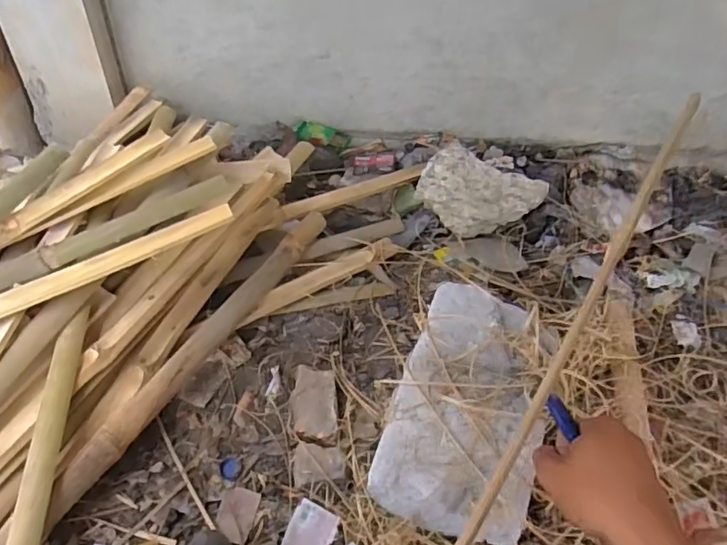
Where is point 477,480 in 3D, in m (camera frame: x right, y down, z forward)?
(0.140, 0.258, 0.697)

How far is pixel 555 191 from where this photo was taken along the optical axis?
3.738 feet

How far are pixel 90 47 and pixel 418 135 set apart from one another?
0.66m

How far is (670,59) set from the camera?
3.498 ft

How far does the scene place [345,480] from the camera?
2.434 feet

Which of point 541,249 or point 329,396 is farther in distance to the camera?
point 541,249

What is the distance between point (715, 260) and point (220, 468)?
980 millimetres

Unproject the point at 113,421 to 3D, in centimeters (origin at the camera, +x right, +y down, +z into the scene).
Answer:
(-33.0, 19.6, 72.0)

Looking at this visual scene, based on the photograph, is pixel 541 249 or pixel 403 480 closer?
pixel 403 480

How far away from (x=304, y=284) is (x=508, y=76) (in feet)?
1.89

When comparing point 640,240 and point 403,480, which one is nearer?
point 403,480

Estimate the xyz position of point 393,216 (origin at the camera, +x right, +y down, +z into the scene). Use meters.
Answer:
(0.061, -0.114, 1.135)

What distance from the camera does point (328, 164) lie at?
1.17m

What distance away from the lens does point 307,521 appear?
70.5 cm

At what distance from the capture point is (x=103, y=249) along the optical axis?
767mm

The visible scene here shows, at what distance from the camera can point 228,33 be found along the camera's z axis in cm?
103.1

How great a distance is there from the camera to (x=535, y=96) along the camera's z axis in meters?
1.13

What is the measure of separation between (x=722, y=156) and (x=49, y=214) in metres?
1.28

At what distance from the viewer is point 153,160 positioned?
85.0cm

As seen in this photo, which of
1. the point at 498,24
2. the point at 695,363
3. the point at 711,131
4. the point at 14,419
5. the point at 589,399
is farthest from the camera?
the point at 711,131

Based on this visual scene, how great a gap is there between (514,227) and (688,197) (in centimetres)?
40.1

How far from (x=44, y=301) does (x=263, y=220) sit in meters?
0.37

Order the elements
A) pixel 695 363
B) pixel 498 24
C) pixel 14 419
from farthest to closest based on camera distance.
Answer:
pixel 498 24 > pixel 695 363 > pixel 14 419
